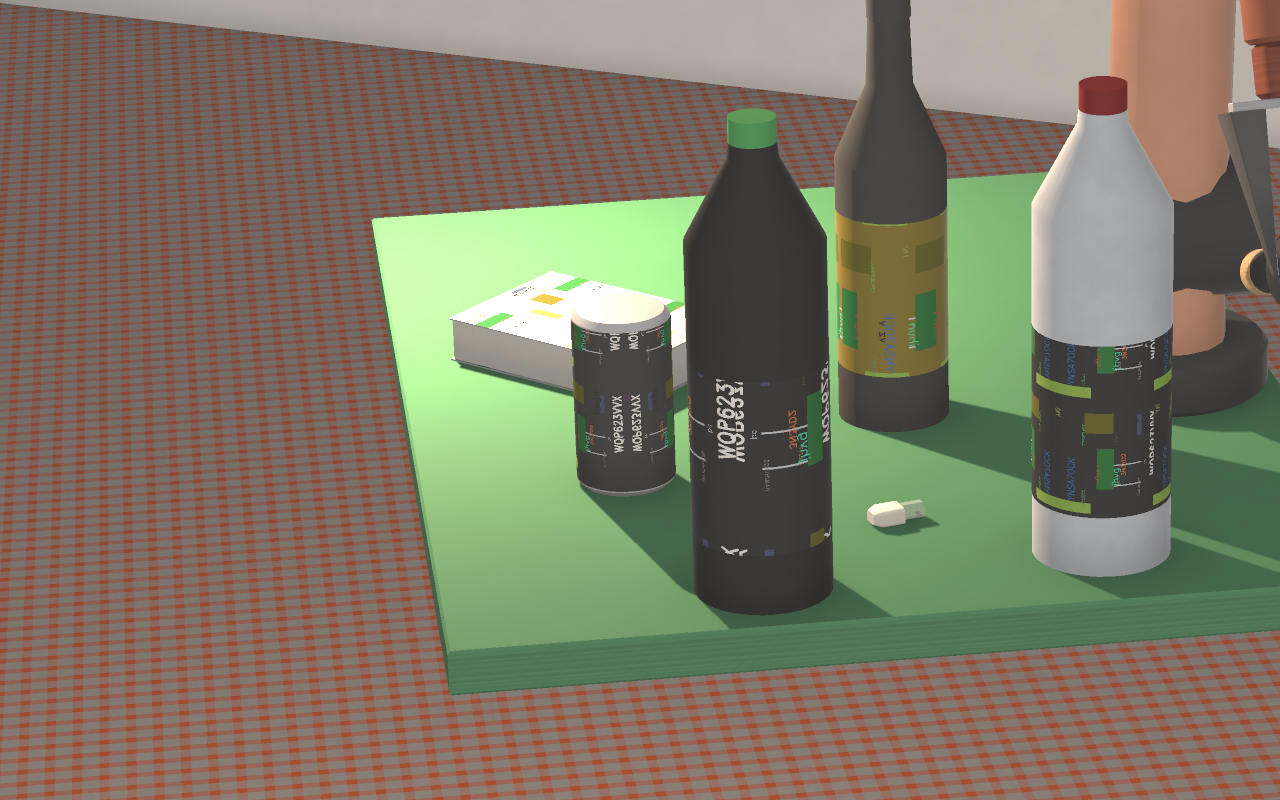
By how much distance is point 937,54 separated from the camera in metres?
6.62

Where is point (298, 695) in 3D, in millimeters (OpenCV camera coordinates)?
(-369, 319, 4828)

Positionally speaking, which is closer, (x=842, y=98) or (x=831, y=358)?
(x=831, y=358)

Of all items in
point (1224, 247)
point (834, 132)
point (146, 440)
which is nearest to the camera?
point (1224, 247)

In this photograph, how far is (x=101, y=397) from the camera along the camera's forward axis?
5673mm

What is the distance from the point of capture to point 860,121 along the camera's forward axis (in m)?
2.99

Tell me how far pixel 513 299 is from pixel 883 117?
1.213 feet

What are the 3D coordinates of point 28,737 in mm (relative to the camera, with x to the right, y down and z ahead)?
(-650, 359, 4753)

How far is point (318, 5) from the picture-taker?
7.08 m

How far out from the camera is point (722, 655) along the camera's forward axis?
9.062 feet

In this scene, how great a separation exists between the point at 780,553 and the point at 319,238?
3.50 m

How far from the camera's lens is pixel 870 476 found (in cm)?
297.9

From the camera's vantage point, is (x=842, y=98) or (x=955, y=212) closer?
(x=955, y=212)

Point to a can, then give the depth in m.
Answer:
(623,394), 2.930 m

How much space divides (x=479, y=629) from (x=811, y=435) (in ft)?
0.78

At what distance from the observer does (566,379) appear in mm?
3144

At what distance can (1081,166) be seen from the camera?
273.7 cm

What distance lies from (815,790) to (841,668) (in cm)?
29.5
